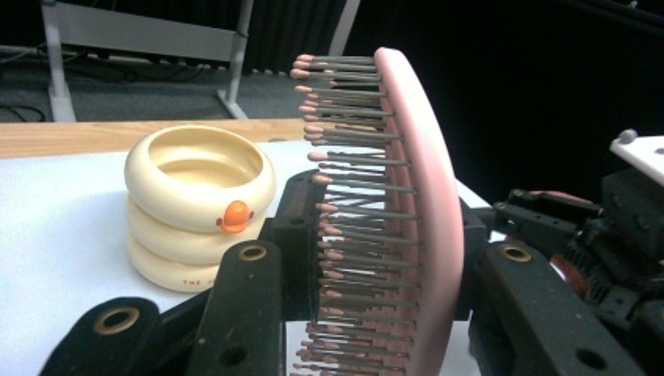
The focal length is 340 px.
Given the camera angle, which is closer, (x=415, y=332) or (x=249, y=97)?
(x=415, y=332)

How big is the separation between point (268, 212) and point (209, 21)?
181.7 centimetres

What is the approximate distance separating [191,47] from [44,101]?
2.104ft

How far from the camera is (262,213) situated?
0.264m

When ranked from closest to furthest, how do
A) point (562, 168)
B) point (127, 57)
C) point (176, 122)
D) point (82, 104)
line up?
point (176, 122)
point (562, 168)
point (82, 104)
point (127, 57)

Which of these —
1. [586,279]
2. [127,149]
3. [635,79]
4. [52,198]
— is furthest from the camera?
[635,79]

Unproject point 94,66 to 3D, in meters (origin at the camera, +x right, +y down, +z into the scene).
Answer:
(-1.234, -0.635, 1.753)

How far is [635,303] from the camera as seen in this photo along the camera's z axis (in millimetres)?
165

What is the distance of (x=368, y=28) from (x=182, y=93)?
1064 mm

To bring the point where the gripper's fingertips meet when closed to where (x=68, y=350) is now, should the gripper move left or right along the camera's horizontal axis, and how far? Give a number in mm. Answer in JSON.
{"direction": "left", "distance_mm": 49}

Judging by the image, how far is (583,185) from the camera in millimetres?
980

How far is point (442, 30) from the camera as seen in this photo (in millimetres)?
1248

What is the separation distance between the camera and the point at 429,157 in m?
0.072

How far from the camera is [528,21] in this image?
1034 millimetres

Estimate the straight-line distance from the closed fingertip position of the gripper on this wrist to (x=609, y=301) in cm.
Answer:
14.6

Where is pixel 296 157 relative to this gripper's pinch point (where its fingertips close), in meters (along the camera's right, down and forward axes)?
(-0.059, -0.051, 0.361)

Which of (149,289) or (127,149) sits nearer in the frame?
(149,289)

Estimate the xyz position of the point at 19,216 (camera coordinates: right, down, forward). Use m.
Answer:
(-0.245, 0.022, 0.265)

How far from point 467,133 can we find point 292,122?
0.847 meters

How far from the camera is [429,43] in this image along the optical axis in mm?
1287

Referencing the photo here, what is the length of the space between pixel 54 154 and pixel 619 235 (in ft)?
1.606

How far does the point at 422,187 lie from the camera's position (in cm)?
7.2

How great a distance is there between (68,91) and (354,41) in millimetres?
1215

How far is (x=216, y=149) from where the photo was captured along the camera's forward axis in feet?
0.913

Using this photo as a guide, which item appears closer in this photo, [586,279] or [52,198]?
[586,279]

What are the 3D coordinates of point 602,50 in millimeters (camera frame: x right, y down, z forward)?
(725, -370, 905)

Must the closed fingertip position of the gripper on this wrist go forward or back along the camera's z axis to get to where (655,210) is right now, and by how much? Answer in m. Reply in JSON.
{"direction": "forward", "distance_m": 0.053}
